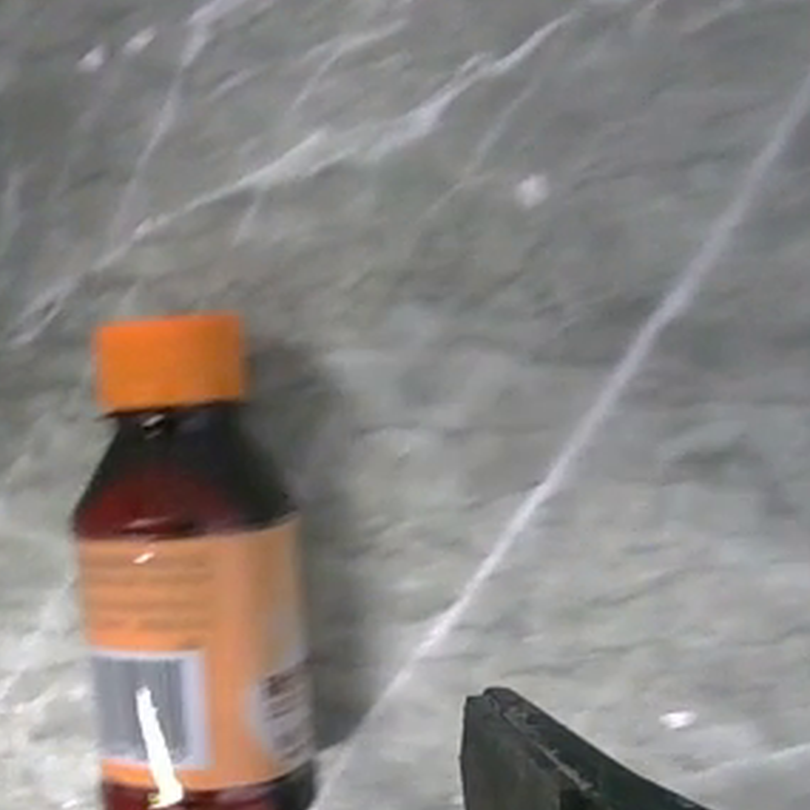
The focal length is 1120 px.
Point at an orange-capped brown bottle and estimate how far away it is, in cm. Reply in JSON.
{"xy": [186, 518], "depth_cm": 20.1}
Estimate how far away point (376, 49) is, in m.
0.213
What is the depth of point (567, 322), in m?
0.215
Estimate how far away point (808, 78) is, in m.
0.195
